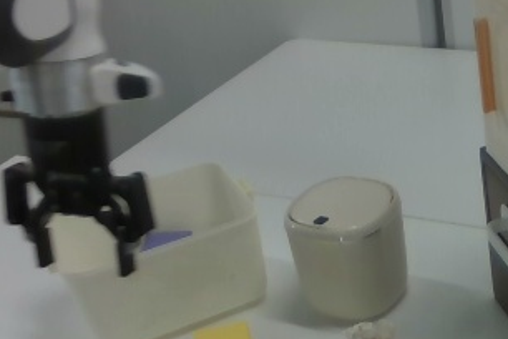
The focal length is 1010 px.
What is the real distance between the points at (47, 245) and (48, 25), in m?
0.266
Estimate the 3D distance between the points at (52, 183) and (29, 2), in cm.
21.4
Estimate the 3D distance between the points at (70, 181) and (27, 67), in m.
0.122
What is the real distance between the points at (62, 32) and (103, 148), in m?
0.137
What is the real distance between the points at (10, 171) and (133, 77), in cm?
16.1
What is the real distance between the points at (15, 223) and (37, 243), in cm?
2.8
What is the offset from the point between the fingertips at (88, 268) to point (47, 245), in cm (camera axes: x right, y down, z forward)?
-4.3, -2.4, 0.3
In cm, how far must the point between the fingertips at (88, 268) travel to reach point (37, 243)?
5.5
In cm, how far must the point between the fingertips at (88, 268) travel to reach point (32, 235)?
6.4
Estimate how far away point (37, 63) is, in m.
0.888
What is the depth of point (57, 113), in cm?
92.1
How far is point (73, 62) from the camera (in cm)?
89.8
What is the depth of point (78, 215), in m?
0.980
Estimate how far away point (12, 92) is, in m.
0.915
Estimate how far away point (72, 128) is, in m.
0.924
